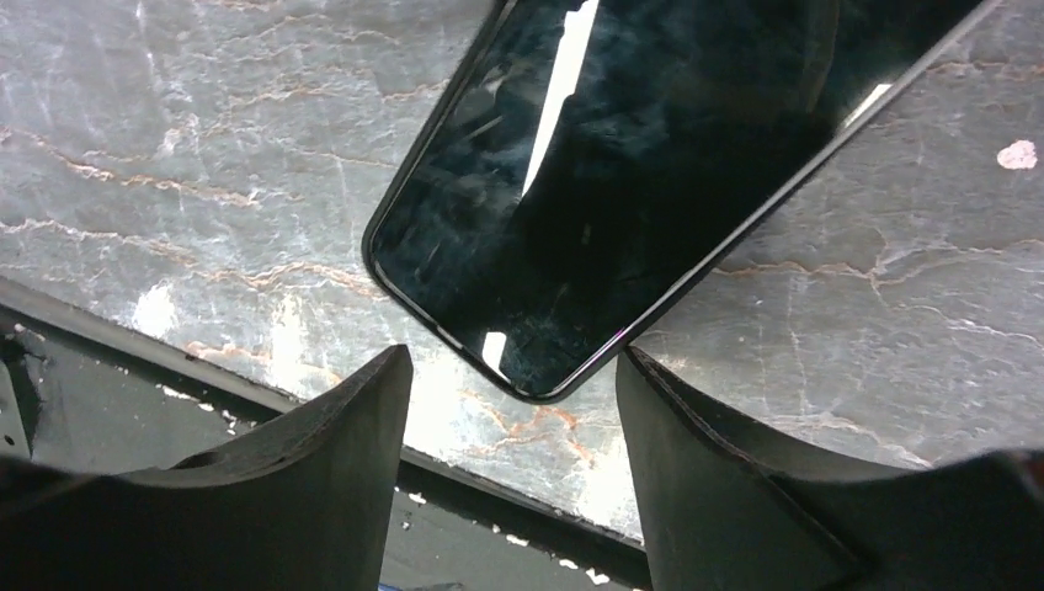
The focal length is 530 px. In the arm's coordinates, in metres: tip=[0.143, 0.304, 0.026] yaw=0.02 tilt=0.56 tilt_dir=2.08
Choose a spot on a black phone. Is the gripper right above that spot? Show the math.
Black phone: at (640, 160)
Going straight down, the gripper lands at: (517, 350)
Gap right in the image ≈ 0.031 m
Gap up in the image ≈ 0.054 m
Image right, in the arm's axes = (cos(yaw), sin(yaw)) = (cos(0.02), sin(0.02)) = (1.000, 0.020)
Image up, in the arm's axes = (-sin(yaw), cos(yaw)) = (-0.020, 1.000)
Move = gap right × image right + gap up × image up = 0.031 × (1.000, 0.020) + 0.054 × (-0.020, 1.000) = (0.030, 0.055) m
Target = tip + move = (0.143, 0.304) + (0.030, 0.055) = (0.173, 0.359) m
Distance to move = √(0.030² + 0.055²) = 0.063 m
Lined up (within 0.02 m)? 0.063 ≥ 0.02, so no
